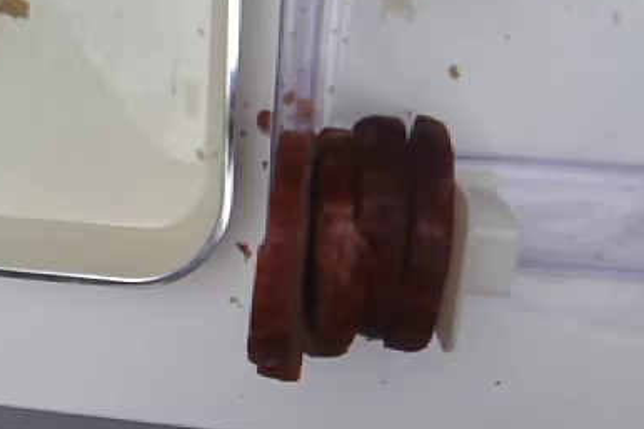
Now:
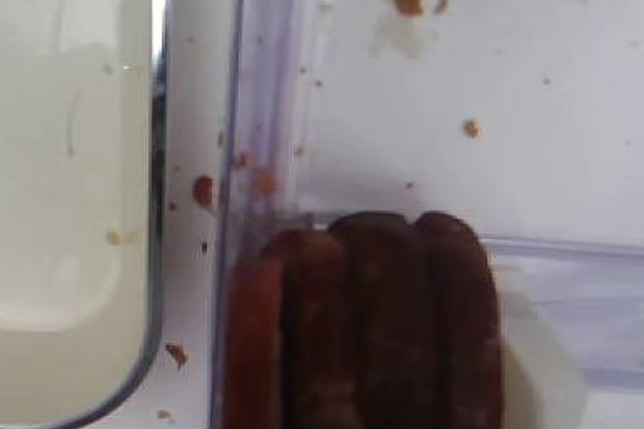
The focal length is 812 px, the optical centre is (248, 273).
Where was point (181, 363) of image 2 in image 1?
[246, 257]
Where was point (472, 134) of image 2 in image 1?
[455, 76]
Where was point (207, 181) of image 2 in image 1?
[267, 113]
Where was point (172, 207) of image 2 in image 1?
[244, 133]
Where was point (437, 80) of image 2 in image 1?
[428, 36]
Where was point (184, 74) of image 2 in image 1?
[252, 35]
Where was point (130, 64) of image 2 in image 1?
[216, 28]
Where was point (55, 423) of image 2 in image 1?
[158, 277]
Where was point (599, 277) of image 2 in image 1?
[557, 186]
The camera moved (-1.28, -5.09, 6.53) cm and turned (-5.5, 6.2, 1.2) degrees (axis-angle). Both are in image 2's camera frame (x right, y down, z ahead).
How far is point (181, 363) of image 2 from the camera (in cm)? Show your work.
In image 1: (246, 257)
Lens distortion: small
With the camera's turn undone = (246, 257) rotated by (5.5, -6.2, -1.2) degrees = (156, 179)
Parallax in y = 179 - 363 = -184 px
Pixels from centre = 179 - 273 = -94 px
Depth = (focal length × move down - pixels from centre × move ahead) / parallax = (812 × (-5.09) - (-94) × 6.53) / (-184) = (-4133.08 - (-613.82)) / (-184) = -3519.26 / (-184) = 19.1 cm
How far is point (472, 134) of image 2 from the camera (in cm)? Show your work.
In image 1: (455, 76)
Lens distortion: small
With the camera's turn undone = (455, 76) rotated by (5.5, -6.2, -1.2) degrees = (363, -7)
Parallax in y = -7 - 134 = -141 px
Pixels from centre = -7 - 273 = -280 px
Depth = (focal length × move down - pixels from centre × move ahead) / parallax = (812 × (-5.09) - (-280) × 6.53) / (-141) = (-4133.08 - (-1828.4)) / (-141) = -2304.68 / (-141) = 16.3 cm
